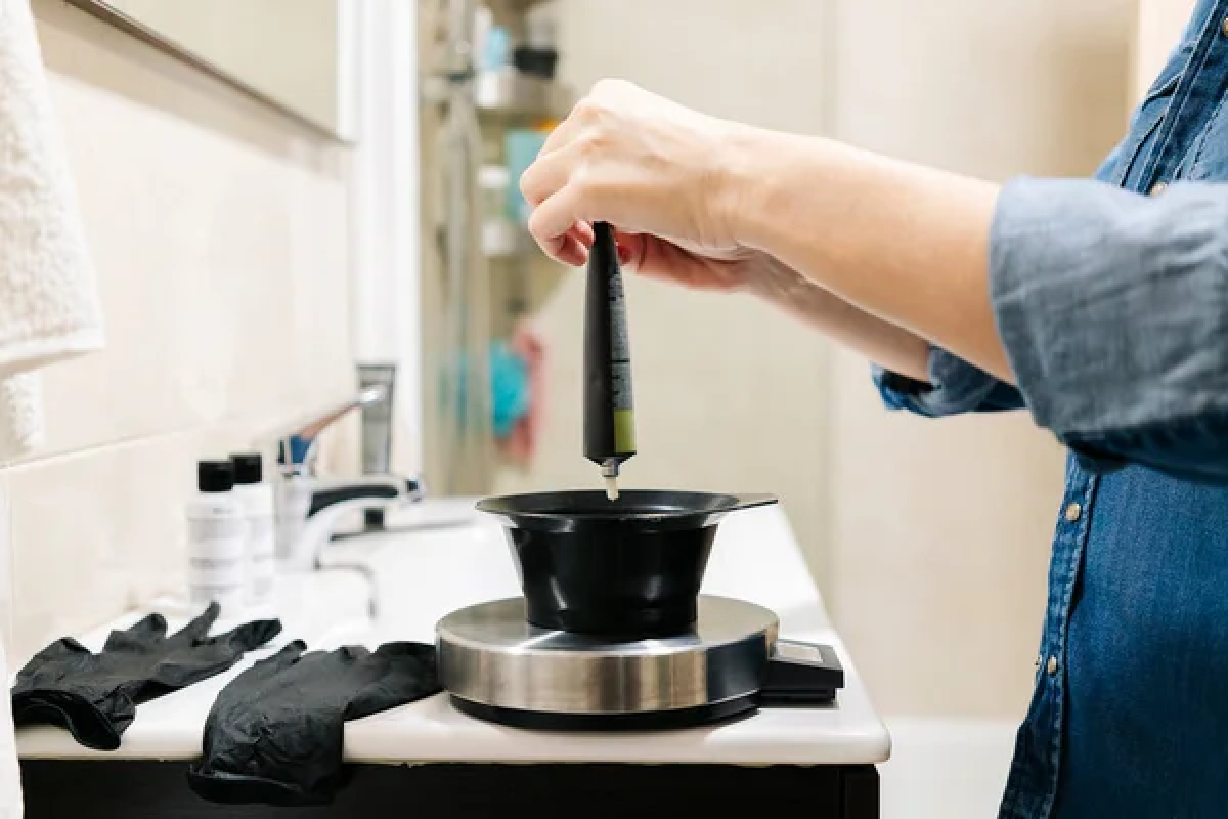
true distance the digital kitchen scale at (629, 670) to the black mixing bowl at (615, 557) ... 2.3 inches
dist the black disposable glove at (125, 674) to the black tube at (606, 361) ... 12.3 inches
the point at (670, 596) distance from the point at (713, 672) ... 1.9 inches
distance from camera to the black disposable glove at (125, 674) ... 41.5 inches
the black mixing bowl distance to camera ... 38.8 inches
